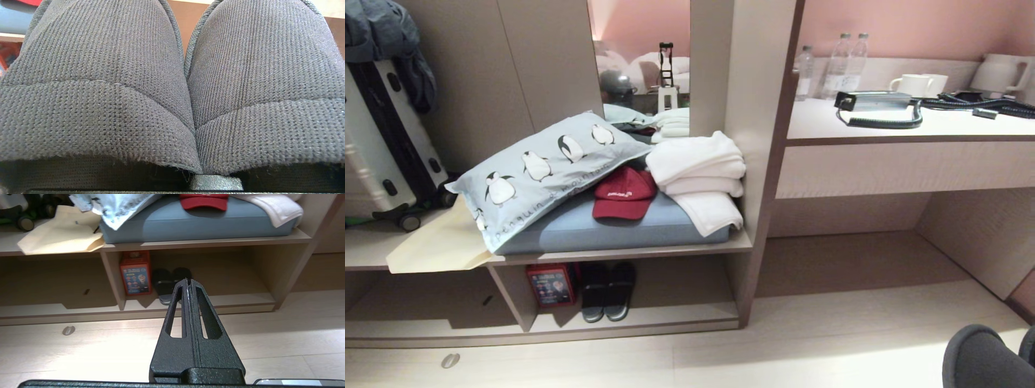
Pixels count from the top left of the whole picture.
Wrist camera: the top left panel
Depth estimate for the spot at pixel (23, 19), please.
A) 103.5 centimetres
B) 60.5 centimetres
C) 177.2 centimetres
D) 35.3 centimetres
B
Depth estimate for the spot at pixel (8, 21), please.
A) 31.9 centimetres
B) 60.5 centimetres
B
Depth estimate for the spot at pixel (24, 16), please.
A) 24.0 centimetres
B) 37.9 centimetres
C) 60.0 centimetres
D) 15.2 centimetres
C
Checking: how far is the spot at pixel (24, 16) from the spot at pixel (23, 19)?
1.3 centimetres
